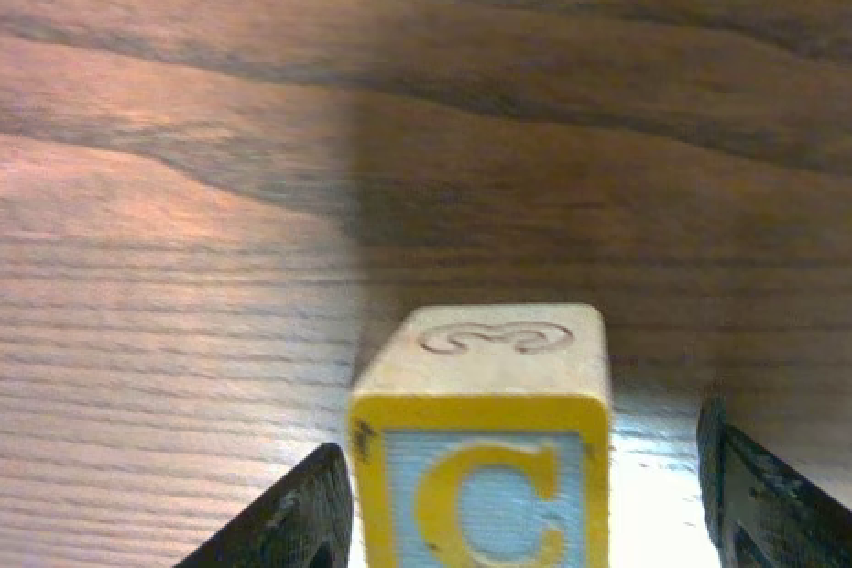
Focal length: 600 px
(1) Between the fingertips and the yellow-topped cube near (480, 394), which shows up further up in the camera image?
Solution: the yellow-topped cube near (480, 394)
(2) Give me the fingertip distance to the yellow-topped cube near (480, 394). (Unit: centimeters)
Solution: 3.7 cm
